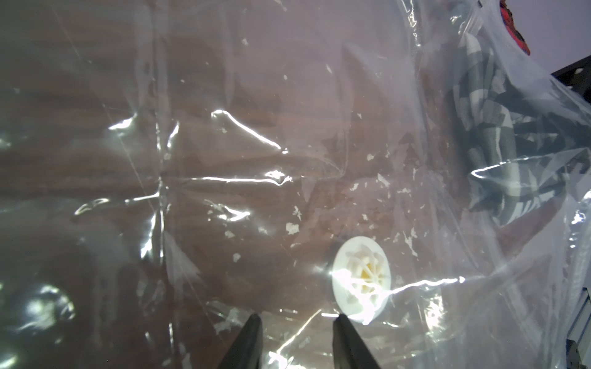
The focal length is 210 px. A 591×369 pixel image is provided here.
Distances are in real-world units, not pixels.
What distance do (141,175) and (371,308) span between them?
0.550 feet

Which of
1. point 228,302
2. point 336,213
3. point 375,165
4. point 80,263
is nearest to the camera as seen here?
point 80,263

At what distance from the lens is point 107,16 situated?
103 millimetres

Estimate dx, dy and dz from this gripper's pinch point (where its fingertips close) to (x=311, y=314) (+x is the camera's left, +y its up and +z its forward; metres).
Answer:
(-0.010, -0.020, 0.037)

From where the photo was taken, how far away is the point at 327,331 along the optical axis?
13.5 cm

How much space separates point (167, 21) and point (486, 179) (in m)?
0.343

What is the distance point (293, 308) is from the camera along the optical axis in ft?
0.415

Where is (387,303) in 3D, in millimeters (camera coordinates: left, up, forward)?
(-72, -80, 163)

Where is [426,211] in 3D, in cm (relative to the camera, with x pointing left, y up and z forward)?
(-13.0, -1.5, 20.5)

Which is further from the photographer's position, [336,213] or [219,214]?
[336,213]

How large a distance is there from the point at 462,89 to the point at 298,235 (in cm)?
29.0

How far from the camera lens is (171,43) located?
115 mm

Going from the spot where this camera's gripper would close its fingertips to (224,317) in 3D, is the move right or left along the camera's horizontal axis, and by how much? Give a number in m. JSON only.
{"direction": "left", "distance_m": 0.037}

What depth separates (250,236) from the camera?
121 millimetres

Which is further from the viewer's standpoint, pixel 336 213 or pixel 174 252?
pixel 336 213

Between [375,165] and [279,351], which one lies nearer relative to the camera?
[279,351]

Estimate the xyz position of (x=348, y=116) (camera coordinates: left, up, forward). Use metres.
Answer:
(-0.044, 0.061, 0.172)

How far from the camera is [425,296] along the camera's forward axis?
7.34 inches

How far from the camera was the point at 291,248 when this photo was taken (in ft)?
0.434

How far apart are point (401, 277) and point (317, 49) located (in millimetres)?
189

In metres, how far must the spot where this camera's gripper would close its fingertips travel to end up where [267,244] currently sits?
0.041

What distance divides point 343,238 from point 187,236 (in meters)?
0.102

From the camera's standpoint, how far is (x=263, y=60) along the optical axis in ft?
0.464

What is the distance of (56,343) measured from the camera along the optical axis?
0.079 metres

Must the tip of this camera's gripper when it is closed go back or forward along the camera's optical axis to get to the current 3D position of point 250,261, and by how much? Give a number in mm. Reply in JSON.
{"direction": "forward", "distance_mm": 24}

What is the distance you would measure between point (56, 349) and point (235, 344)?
0.234 ft

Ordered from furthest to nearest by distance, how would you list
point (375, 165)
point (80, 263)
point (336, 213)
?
point (375, 165)
point (336, 213)
point (80, 263)
